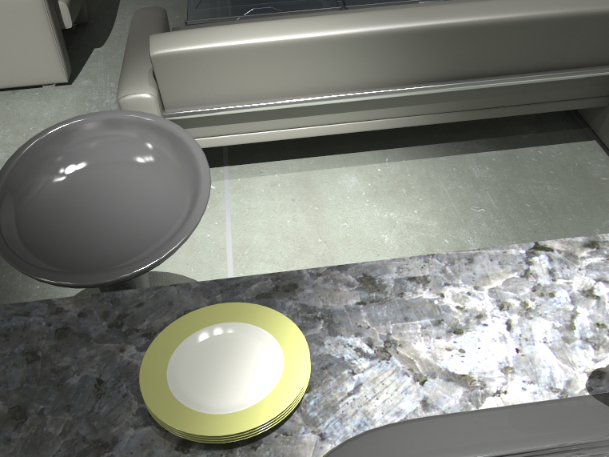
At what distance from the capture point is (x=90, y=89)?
372 cm

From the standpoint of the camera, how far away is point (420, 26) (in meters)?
2.47

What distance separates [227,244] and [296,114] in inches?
22.4

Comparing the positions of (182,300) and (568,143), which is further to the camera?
(568,143)

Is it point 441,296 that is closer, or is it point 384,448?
point 384,448

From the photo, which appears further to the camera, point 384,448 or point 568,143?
point 568,143

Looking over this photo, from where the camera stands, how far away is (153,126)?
1.58 meters

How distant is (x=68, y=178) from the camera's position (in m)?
1.58

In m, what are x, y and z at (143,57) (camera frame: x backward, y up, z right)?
(-2.71, 0.65, -0.61)

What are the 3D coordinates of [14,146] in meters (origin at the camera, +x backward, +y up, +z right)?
(-3.31, 0.38, -1.34)

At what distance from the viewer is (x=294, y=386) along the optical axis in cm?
87

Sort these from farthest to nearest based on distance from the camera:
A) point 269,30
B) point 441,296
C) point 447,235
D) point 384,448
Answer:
point 447,235
point 269,30
point 441,296
point 384,448

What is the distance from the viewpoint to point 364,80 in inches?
104

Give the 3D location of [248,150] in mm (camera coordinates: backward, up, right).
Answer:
(-3169, 346, -247)

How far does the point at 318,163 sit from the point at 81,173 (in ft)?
5.18

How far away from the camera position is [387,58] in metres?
2.57

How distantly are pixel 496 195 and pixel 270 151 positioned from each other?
3.29ft

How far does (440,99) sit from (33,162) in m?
1.71

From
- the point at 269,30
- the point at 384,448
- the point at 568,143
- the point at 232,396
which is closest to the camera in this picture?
the point at 384,448

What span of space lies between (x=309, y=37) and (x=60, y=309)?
165 centimetres

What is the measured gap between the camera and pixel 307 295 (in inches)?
40.7

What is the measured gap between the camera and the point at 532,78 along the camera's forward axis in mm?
2694

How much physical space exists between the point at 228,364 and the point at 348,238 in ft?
5.79
